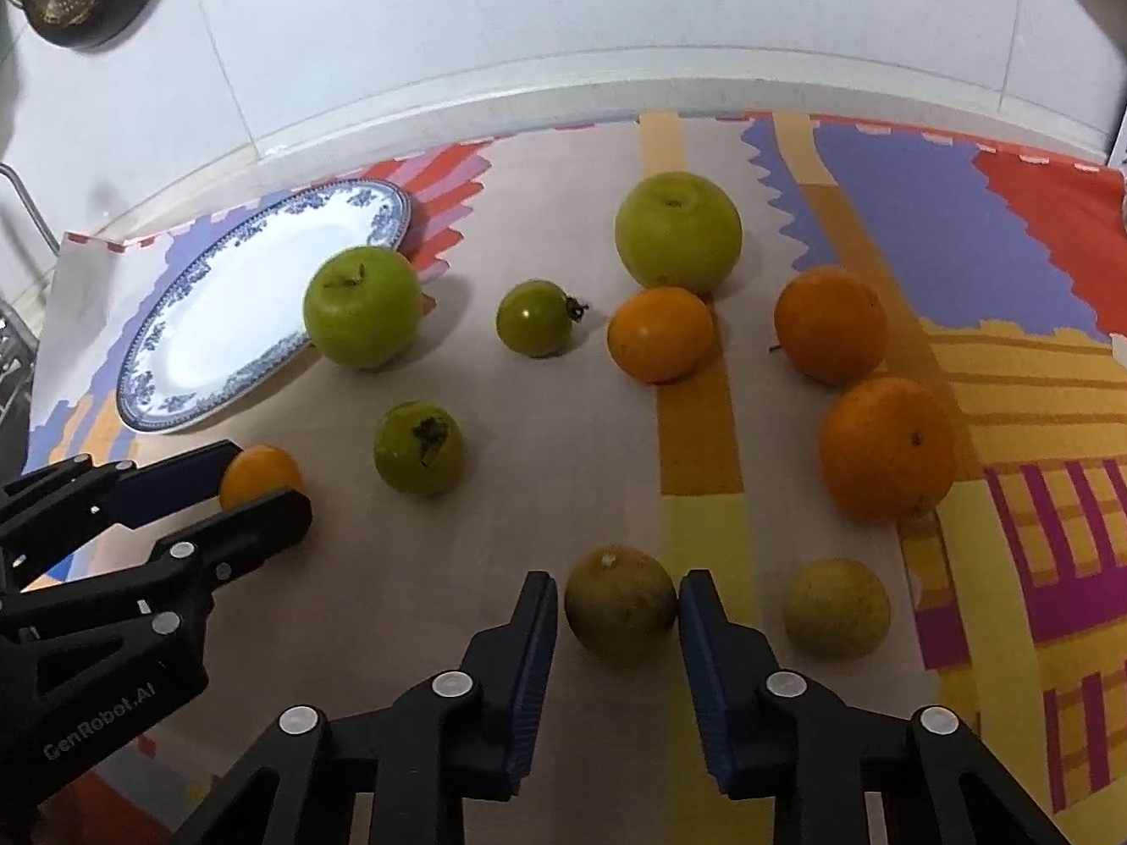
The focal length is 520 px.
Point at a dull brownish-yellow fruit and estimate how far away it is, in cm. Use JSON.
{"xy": [621, 621], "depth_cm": 10.9}
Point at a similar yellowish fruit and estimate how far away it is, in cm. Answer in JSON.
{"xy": [836, 605], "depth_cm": 11.1}
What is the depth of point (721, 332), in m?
0.191
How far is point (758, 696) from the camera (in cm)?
7.5
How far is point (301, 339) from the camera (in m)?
0.198
